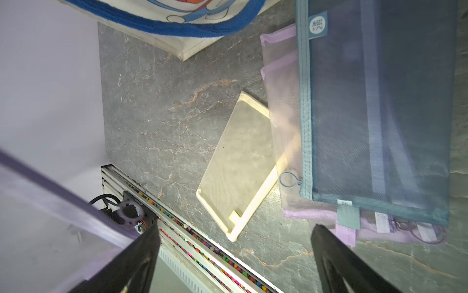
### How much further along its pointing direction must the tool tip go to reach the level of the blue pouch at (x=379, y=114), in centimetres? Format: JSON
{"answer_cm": 10.1}

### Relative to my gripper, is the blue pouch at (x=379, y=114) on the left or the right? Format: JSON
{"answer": "right"}

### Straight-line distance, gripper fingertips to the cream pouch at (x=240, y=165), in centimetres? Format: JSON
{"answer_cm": 18.1}

